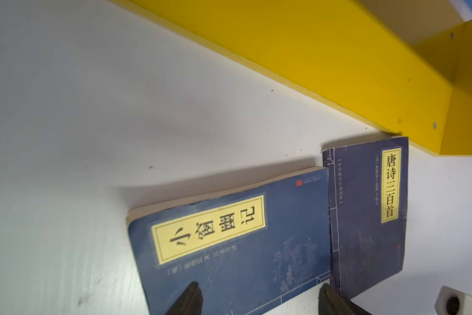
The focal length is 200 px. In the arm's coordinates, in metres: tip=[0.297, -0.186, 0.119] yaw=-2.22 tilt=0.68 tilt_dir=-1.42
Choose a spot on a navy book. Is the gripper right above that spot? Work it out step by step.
Navy book: at (241, 240)
Spot straight below the gripper: (210, 240)
Gap right in the image ≈ 0.029 m
Gap up in the image ≈ -0.005 m
Image right, in the arm's axes = (cos(yaw), sin(yaw)) = (cos(-2.22), sin(-2.22)) = (-0.605, -0.797)
Image up, in the arm's axes = (-sin(yaw), cos(yaw)) = (0.797, -0.605)
Move = gap right · image right + gap up · image up = 0.029 · (-0.605, -0.797) + (-0.005) · (0.797, -0.605) = (-0.022, -0.020) m
Goal = tip + move = (0.297, -0.186) + (-0.022, -0.020) = (0.275, -0.206) m
Length of the move = √((-0.022)² + (-0.020)²) = 0.030 m
Lined up (within 0.02 m)? 0.030 ≥ 0.02, so no
